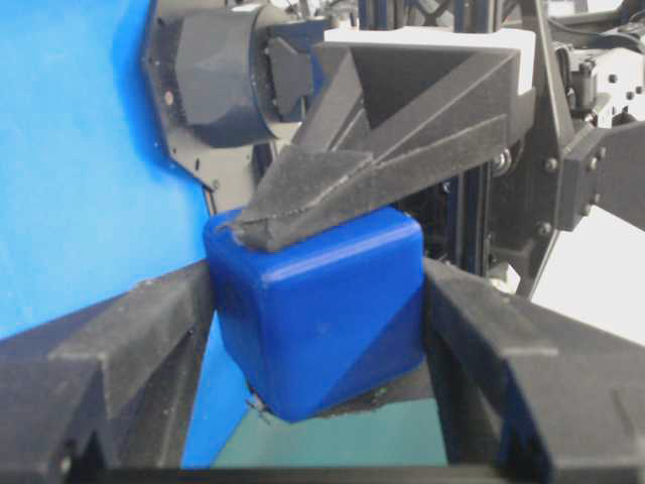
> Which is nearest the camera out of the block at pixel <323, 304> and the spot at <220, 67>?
The block at pixel <323, 304> is nearer.
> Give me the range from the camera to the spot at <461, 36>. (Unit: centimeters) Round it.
That's 18 cm.
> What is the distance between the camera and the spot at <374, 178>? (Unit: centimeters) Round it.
That's 14 cm.
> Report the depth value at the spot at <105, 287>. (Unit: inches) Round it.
Looks like 20 in.
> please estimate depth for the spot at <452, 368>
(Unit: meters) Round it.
Roughly 0.13 m from the viewpoint.
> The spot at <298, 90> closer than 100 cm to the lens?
Yes.
